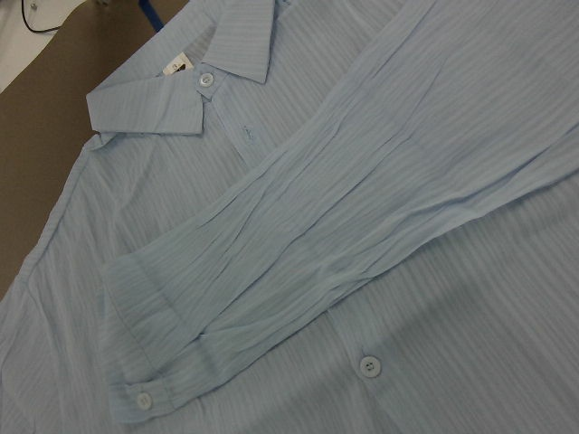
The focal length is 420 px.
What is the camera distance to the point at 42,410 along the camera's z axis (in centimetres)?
35.1

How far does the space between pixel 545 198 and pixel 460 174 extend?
0.05m

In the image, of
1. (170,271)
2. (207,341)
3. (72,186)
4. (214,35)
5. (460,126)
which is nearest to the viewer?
(460,126)

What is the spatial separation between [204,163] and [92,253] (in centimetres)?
13.0

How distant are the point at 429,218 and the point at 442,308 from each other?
0.181 ft

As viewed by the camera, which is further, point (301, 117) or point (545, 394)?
point (301, 117)

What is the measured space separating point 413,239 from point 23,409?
0.36 m

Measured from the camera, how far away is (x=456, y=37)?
27.9 centimetres

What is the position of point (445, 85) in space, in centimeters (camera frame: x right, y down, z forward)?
(10.2, -8.6, 27.5)

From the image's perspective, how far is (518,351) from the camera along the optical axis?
0.763 feet

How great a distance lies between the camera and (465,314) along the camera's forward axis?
0.805ft

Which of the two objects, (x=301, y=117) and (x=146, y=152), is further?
(x=146, y=152)

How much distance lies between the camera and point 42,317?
372 mm

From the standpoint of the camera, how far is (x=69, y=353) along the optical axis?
35.3 cm

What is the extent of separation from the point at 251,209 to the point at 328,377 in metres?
0.13

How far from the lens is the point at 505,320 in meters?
0.24

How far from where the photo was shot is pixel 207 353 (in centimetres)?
30.1

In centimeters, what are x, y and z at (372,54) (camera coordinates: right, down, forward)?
(5.8, -11.5, 29.9)

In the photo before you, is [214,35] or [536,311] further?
[214,35]

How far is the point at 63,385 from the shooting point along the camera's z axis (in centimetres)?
34.8

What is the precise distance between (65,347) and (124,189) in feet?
0.47

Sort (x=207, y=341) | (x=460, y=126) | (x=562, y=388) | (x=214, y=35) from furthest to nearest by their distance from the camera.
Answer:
1. (x=214, y=35)
2. (x=207, y=341)
3. (x=460, y=126)
4. (x=562, y=388)

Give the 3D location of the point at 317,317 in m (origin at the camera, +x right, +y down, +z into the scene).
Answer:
(0.018, 0.067, 0.276)
